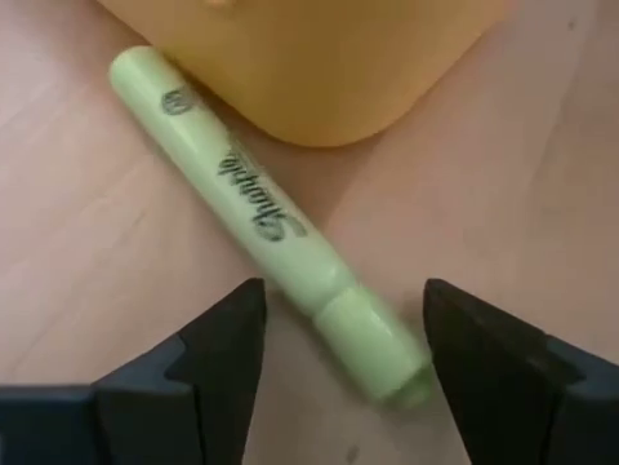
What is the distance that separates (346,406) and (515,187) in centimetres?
8.2

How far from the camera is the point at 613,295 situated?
0.386 ft

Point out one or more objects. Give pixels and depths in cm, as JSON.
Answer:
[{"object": "yellow bin", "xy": [311, 53], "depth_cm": 8.7}, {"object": "light green marker", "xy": [261, 220], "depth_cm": 10.3}]

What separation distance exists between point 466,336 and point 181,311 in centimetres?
6.7

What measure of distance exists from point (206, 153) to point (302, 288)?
43 mm

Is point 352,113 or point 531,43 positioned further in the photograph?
point 531,43

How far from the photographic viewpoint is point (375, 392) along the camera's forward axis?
0.10 m

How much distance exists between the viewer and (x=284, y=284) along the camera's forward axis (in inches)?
4.01

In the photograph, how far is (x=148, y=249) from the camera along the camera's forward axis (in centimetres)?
11.0

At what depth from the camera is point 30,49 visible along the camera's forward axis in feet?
0.44

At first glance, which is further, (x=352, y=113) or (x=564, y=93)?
(x=564, y=93)

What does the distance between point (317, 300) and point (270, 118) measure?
0.170 ft

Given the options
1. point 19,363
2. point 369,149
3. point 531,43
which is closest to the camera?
point 19,363

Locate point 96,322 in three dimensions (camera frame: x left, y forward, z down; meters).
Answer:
(0.053, 0.102, 0.022)

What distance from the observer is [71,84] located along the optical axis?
0.423 ft

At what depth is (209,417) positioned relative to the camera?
6.9 cm

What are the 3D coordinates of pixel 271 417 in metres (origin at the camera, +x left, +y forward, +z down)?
(0.009, 0.097, 0.043)

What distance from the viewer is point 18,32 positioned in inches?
5.33
